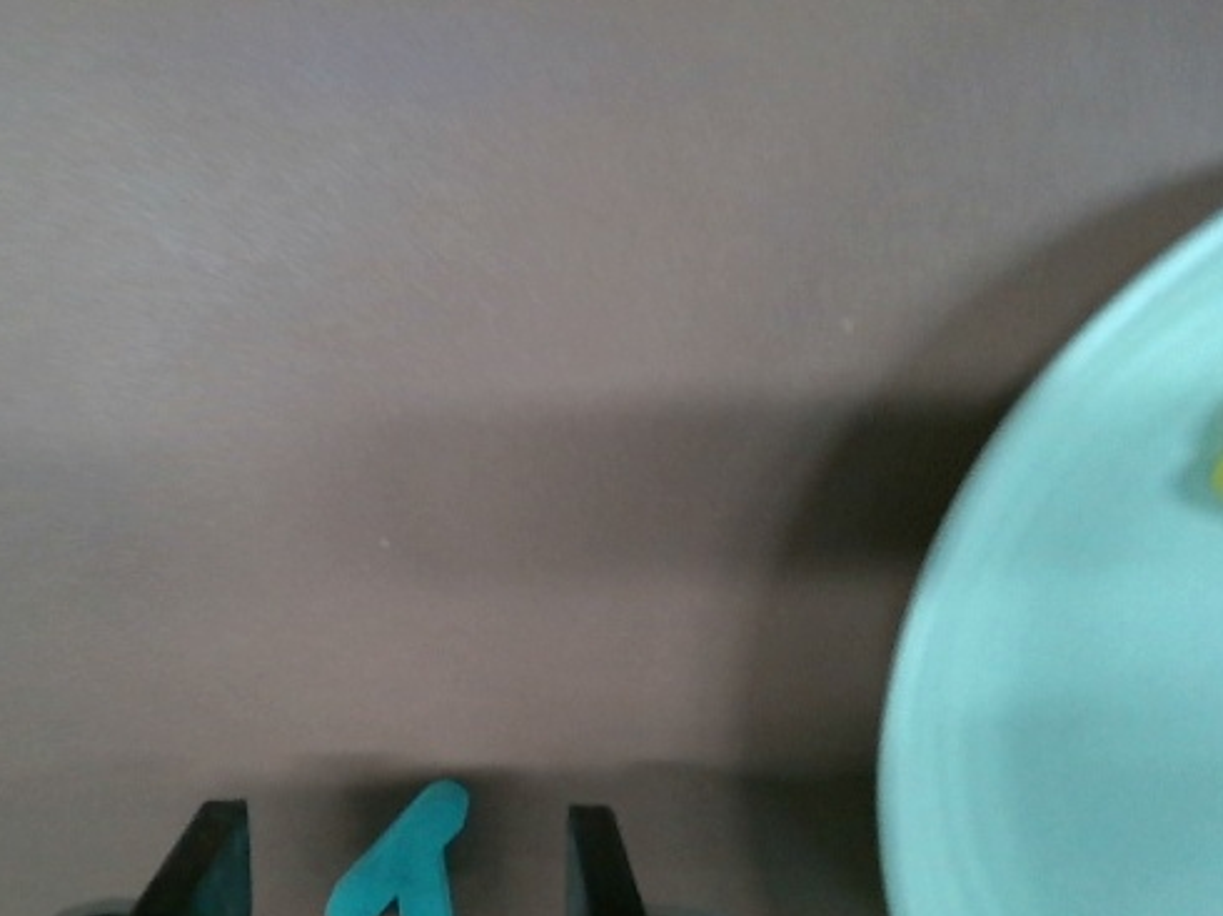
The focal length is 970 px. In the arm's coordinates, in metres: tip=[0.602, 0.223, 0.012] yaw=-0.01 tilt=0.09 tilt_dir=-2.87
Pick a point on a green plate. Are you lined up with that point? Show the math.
Green plate: pixel (1094, 777)
Going straight down, the gripper lands at: (421, 823)
Gap right in the image ≈ 0.117 m
Gap up in the image ≈ 0.010 m
Image right, in the arm's axes = (cos(yaw), sin(yaw)) = (cos(-0.01), sin(-0.01)) = (1.000, -0.010)
Image up, in the arm's axes = (-sin(yaw), cos(yaw)) = (0.010, 1.000)
Move = gap right × image right + gap up × image up = 0.117 × (1.000, -0.010) + 0.010 × (0.010, 1.000) = (0.117, 0.009) m
New position = tip + move = (0.602, 0.223) + (0.117, 0.009) = (0.719, 0.232) m
Distance to move = √(0.117² + 0.009²) = 0.117 m
Lined up (within 0.02 m)? 0.117 ≥ 0.02, so no
